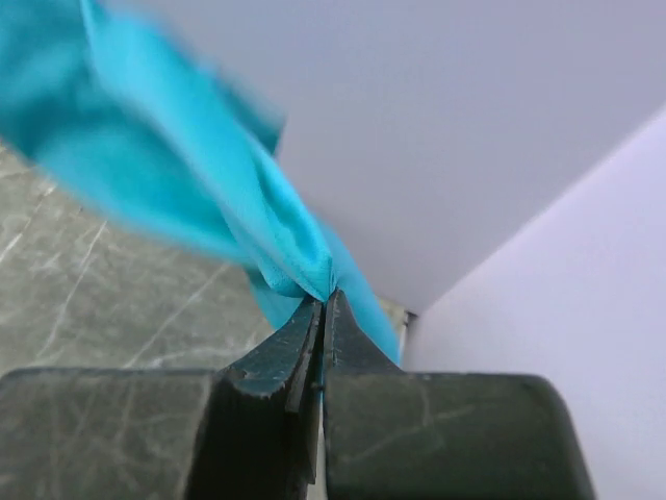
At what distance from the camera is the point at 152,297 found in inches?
25.16

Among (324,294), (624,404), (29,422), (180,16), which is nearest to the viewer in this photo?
(29,422)

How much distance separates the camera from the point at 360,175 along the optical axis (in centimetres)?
60.7

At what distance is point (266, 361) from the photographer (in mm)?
82

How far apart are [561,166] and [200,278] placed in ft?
1.856

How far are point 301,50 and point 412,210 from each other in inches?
10.99

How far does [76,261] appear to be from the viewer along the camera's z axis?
626mm

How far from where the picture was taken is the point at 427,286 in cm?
75.6

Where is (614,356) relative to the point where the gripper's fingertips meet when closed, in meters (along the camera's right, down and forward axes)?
(0.251, 0.079, 0.214)

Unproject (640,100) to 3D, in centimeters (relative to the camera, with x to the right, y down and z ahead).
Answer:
(31.7, -15.6, 42.8)

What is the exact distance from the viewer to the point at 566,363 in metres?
0.412

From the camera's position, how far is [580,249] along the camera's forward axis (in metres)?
0.464

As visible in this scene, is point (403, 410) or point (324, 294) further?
point (324, 294)

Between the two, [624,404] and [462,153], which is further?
[462,153]

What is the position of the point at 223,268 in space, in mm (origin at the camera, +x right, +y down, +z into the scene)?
(-205, 35, 713)

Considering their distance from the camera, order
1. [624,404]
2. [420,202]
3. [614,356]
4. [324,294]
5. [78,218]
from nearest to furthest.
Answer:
[324,294] < [624,404] < [614,356] < [420,202] < [78,218]

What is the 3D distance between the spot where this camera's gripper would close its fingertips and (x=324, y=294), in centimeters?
1.5

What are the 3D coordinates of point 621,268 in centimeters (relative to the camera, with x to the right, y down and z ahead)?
(27.5, 2.0, 39.7)

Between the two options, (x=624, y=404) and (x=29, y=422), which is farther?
(x=624, y=404)

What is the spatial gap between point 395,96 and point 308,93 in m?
0.114

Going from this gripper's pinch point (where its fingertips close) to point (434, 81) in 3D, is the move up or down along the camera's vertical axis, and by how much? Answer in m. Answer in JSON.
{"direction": "up", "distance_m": 0.214}

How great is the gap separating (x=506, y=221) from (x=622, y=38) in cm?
26.7

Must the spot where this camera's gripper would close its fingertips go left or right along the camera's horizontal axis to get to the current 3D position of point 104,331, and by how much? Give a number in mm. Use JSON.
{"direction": "left", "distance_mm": 336}

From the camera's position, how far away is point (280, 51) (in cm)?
49.7

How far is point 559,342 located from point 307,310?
407mm

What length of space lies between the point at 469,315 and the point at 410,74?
36.3cm

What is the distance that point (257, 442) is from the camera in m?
0.049
